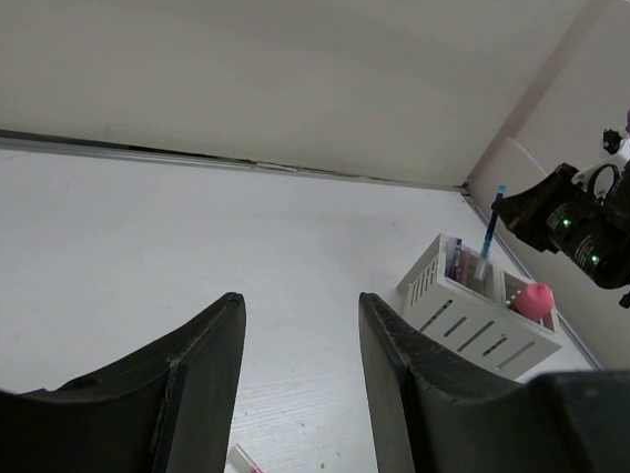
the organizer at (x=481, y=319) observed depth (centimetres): 55.0
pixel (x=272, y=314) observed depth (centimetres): 56.4
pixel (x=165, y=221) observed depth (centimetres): 60.8
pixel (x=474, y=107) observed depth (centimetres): 90.0
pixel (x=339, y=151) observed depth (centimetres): 86.0
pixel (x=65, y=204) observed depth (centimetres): 56.3
